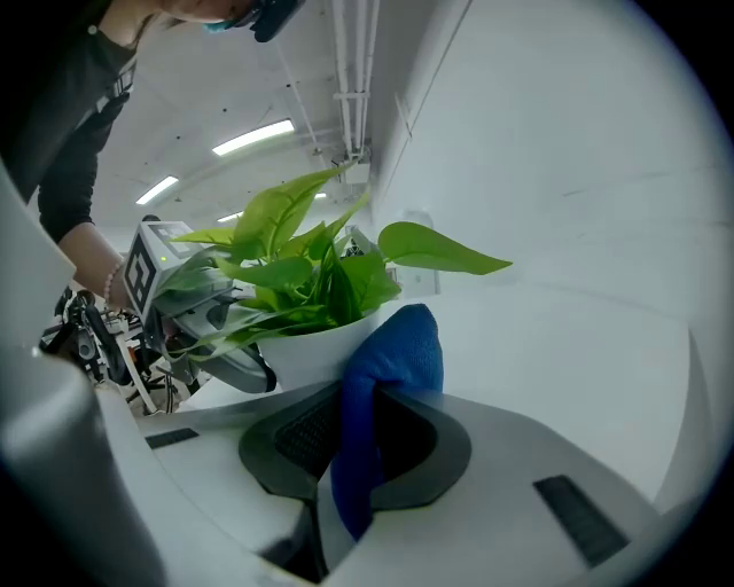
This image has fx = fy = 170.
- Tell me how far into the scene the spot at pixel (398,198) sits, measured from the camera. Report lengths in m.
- 2.220 m.
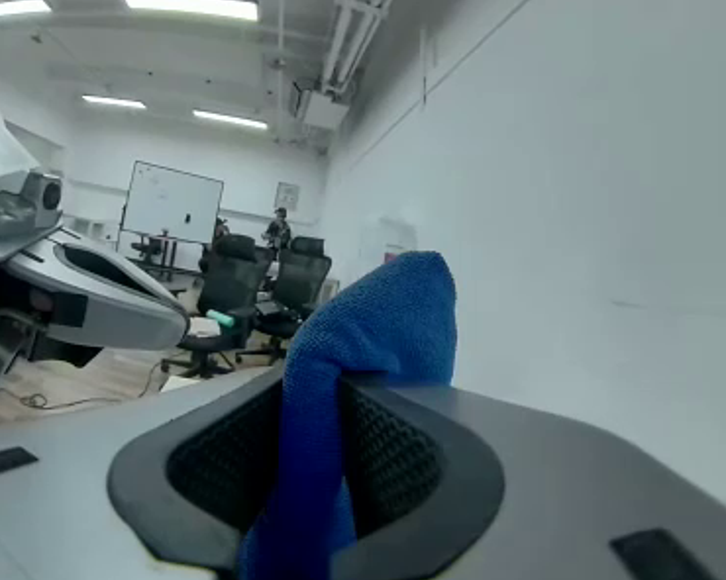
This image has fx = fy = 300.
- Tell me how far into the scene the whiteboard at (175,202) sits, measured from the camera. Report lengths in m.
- 3.205 m.
